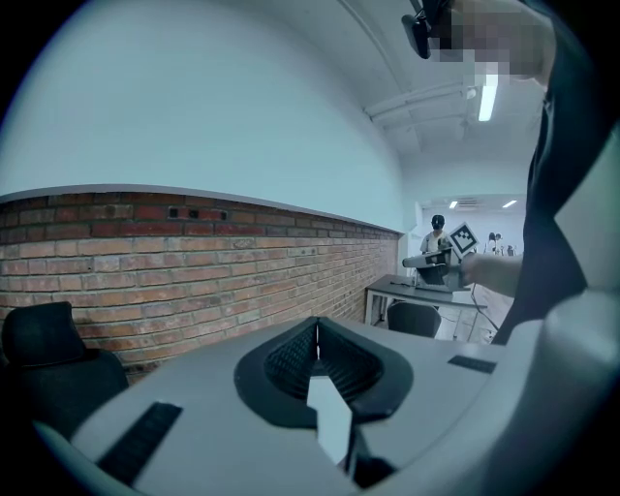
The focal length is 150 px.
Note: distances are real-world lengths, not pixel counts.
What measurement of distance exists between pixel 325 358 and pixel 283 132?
79.8 cm

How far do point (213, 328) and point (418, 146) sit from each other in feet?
12.384

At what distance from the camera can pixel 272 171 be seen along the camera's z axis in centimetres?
55.4

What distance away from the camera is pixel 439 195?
7.107 feet

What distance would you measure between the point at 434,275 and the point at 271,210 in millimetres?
710

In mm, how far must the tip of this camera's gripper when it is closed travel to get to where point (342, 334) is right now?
30

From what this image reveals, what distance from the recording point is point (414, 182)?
96.36 inches

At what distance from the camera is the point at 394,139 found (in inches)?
83.58

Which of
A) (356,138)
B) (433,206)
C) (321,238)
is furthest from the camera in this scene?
(433,206)

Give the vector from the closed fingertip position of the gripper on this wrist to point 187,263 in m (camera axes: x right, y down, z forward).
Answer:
(-0.478, 0.011, 0.344)

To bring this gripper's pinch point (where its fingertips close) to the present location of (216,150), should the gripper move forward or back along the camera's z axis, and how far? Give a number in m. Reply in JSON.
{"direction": "forward", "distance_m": 0.280}

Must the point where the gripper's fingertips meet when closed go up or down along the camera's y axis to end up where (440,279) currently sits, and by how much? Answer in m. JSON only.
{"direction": "down", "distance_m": 0.029}

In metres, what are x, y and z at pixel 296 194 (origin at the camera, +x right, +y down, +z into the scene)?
(-0.069, -0.245, 0.652)

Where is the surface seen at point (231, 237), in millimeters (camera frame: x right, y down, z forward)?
(-345, -40, 579)

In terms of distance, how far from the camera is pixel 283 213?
77.1cm

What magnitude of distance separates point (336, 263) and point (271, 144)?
906 millimetres

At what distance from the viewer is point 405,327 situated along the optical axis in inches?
39.16

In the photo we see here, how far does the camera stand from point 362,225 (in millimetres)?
1463

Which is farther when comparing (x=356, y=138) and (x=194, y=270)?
(x=356, y=138)

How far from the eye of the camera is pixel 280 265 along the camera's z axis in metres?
0.765

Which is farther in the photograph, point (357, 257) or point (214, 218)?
point (357, 257)

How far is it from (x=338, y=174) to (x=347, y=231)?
0.504 meters

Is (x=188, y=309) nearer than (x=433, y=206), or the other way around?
(x=188, y=309)

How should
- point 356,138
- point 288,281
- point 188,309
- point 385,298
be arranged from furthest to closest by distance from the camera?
point 385,298, point 356,138, point 288,281, point 188,309

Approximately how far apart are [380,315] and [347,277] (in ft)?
4.511

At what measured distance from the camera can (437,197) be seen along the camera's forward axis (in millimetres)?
2194

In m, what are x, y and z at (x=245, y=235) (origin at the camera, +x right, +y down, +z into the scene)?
(-0.299, -0.051, 0.626)
